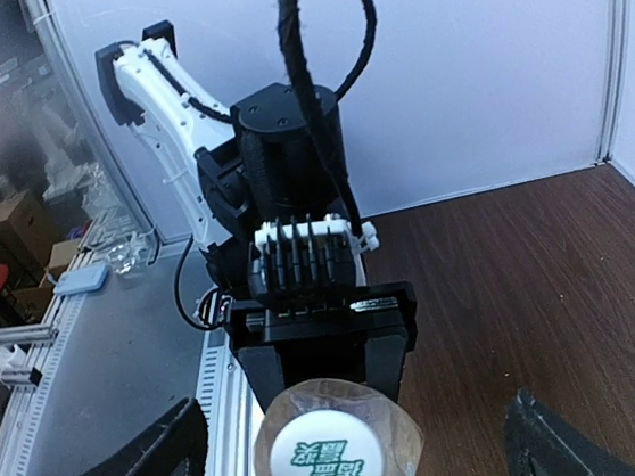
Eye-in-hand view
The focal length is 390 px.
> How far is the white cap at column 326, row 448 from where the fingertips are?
around 12 mm
